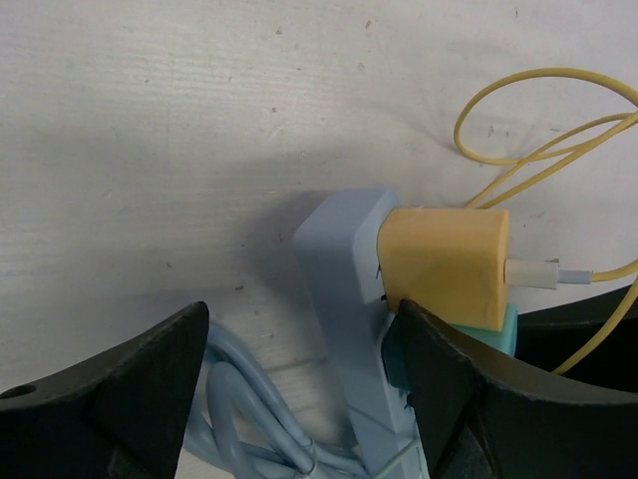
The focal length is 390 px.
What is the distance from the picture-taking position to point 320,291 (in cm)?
14.9

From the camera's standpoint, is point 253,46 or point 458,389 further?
point 253,46

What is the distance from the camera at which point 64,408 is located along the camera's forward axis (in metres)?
0.064

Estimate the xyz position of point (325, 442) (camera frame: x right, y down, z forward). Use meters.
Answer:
(0.000, 0.118, 0.228)

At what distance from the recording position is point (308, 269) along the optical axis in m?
0.146

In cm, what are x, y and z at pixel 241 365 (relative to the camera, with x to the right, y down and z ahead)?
(-3.9, 5.6, 17.8)

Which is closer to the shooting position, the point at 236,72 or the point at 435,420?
the point at 435,420

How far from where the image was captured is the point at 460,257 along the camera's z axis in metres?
0.127

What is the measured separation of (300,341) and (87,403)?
0.136 m

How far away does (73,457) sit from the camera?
0.219 feet

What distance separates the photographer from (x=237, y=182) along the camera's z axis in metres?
0.165

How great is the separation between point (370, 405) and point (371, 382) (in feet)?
0.054

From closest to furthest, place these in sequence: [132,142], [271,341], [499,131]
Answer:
[132,142] < [271,341] < [499,131]

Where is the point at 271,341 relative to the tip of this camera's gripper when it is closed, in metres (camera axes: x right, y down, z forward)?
(-0.019, 0.025, 0.045)

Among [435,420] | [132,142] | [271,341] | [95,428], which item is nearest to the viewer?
[95,428]

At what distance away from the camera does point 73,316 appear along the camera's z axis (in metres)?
0.148

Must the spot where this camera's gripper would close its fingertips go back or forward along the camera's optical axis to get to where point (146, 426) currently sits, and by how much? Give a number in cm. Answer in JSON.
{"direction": "back", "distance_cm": 5.4}

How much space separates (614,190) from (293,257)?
0.287 meters

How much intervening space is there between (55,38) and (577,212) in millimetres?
333

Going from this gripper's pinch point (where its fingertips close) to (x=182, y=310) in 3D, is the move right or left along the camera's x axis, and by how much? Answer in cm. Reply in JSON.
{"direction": "left", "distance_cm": 4.0}

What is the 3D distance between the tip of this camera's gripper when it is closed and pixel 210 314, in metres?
0.051

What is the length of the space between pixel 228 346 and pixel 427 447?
97mm

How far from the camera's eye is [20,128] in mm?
126

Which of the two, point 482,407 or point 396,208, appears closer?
point 482,407

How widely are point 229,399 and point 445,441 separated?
115mm

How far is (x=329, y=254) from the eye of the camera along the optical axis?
0.138m

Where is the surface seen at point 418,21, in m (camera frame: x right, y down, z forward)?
(0.045, -0.108, 0.188)
